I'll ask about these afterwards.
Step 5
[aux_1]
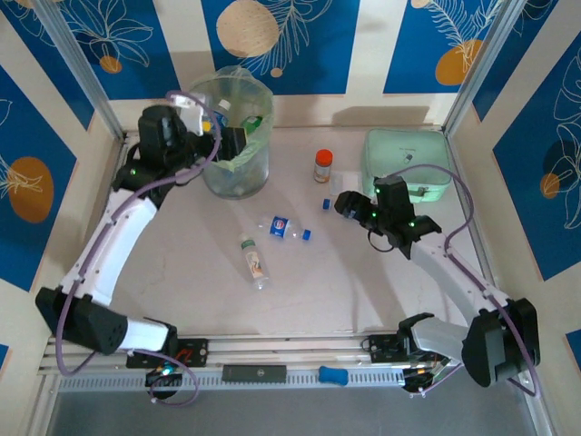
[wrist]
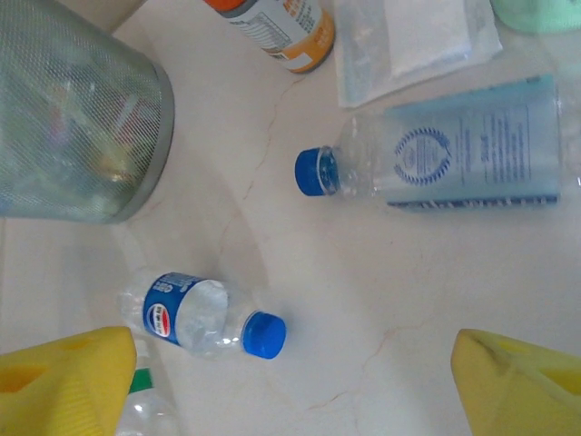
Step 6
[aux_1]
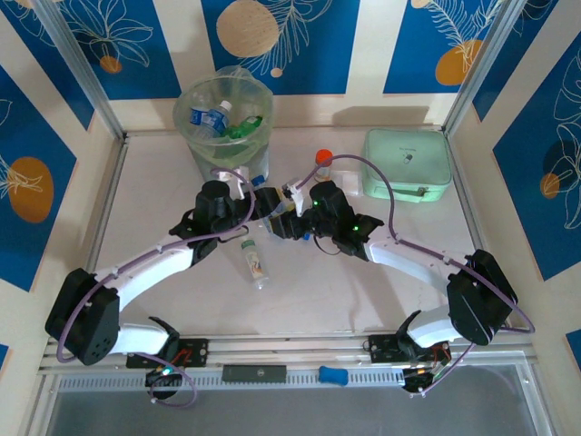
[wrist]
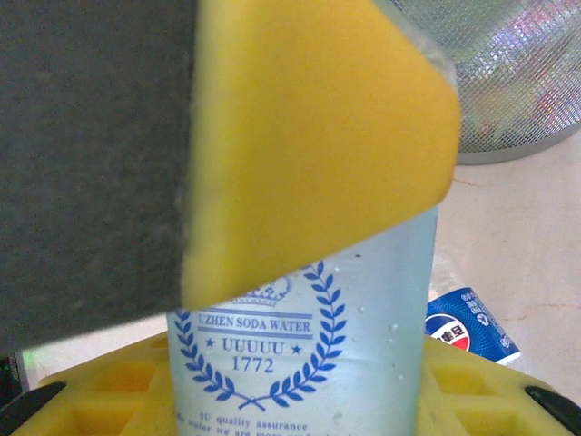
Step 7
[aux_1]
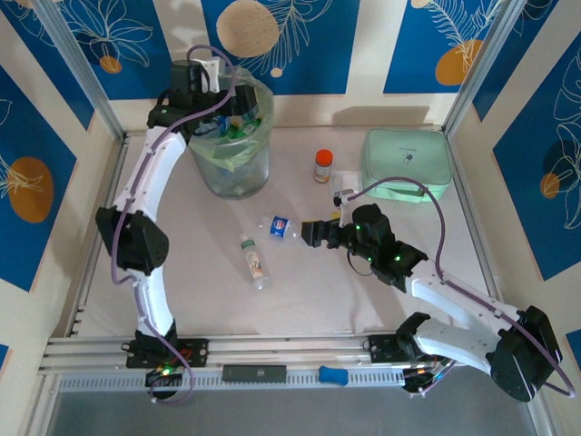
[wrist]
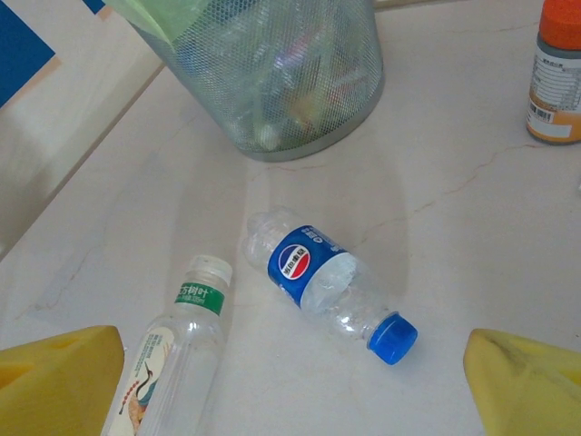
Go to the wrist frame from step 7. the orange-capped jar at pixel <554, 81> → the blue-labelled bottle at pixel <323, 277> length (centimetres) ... 21
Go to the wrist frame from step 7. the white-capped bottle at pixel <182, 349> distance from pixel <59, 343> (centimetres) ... 20
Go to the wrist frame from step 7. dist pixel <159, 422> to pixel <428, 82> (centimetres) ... 41
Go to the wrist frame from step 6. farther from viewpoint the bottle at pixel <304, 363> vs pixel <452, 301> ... pixel <452, 301>
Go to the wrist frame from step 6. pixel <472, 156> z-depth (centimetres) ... 30
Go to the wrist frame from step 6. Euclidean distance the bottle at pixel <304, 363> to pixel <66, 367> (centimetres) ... 39
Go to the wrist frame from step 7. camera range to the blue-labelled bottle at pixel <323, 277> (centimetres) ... 25
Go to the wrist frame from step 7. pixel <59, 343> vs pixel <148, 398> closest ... pixel <59, 343>
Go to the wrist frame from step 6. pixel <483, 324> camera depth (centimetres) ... 19
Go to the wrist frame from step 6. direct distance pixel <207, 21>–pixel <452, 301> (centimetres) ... 21
